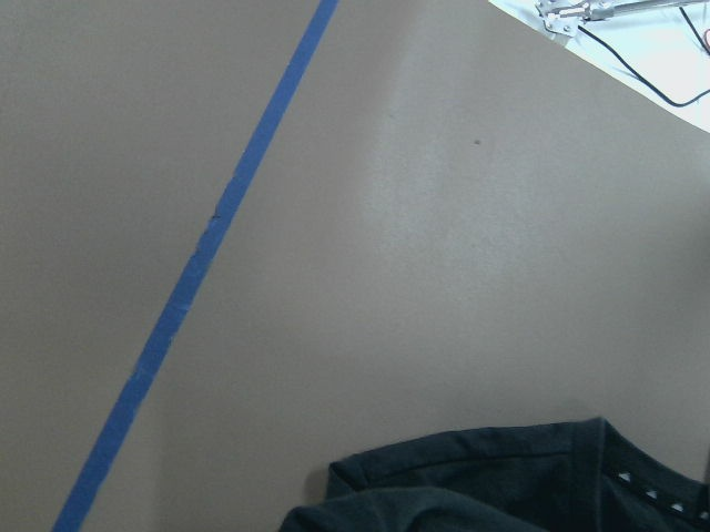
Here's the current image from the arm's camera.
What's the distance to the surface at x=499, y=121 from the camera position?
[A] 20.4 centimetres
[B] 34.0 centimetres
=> [B] 34.0 centimetres
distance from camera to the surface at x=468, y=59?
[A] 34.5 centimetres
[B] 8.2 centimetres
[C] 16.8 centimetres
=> [A] 34.5 centimetres
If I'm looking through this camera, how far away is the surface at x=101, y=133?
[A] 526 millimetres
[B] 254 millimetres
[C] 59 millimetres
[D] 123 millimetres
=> [B] 254 millimetres
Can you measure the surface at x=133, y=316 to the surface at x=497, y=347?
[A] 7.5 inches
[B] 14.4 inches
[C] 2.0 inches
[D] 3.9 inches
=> [A] 7.5 inches
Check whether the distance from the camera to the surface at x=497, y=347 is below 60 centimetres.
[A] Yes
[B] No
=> [A] Yes
